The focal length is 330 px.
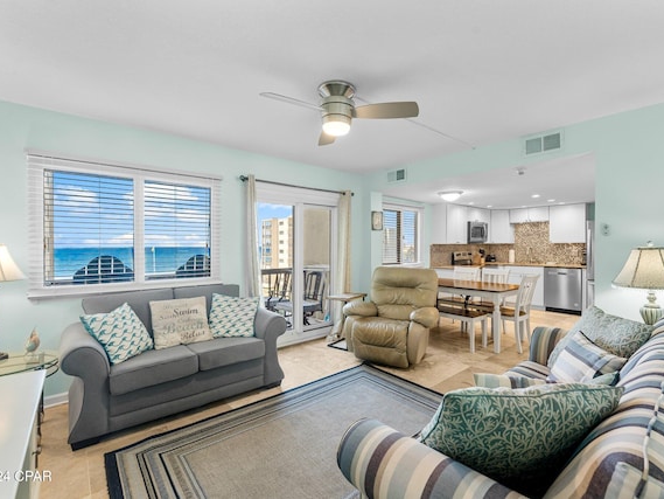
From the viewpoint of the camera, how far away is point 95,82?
93.4 inches

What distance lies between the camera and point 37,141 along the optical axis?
2.85 metres

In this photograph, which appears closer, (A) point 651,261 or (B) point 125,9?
(B) point 125,9

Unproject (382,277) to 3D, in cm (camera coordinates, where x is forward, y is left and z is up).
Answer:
(438, -67, -37)

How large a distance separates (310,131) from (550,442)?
10.0 ft

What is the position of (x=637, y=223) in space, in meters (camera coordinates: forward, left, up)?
(2.75, -2.58, 0.22)

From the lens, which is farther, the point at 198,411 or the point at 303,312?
the point at 303,312

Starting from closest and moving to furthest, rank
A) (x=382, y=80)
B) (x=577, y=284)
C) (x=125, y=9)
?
(x=125, y=9) → (x=382, y=80) → (x=577, y=284)

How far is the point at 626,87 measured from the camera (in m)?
2.34

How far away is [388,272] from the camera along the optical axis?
4.36m

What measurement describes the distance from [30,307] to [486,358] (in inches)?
179

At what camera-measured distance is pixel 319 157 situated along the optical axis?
4.27 meters

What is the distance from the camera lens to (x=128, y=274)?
3356mm

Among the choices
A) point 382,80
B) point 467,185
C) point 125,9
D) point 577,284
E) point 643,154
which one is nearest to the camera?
point 125,9

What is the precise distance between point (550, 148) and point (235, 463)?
374 centimetres

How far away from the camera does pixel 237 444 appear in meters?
2.28

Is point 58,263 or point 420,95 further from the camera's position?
point 58,263

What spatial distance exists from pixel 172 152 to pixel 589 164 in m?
4.39

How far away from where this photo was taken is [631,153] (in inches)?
108

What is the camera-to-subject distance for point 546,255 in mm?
7177

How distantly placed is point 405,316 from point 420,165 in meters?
2.00

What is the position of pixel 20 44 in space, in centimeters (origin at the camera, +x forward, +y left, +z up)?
(194, 176, 116)

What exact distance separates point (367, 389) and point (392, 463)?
215cm
